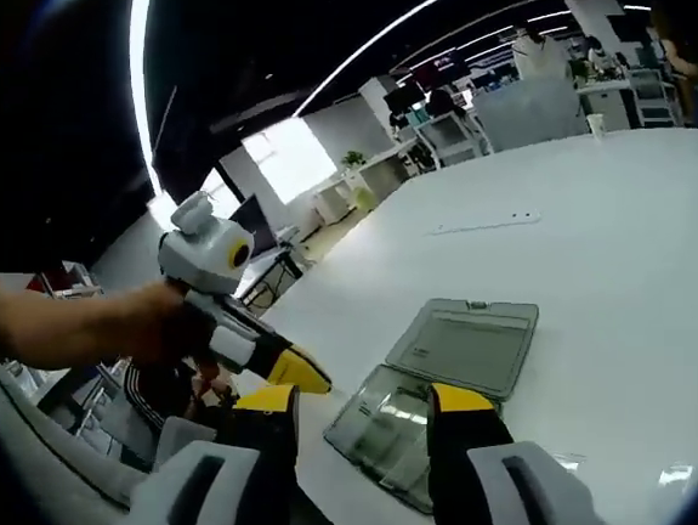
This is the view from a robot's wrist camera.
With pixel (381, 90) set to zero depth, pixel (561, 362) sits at -455.6 centimetres.
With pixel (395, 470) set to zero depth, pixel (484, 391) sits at 2.6 centimetres.
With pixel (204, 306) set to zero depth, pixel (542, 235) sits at 19.1 centimetres.
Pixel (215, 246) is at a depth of 17.9 centimetres.
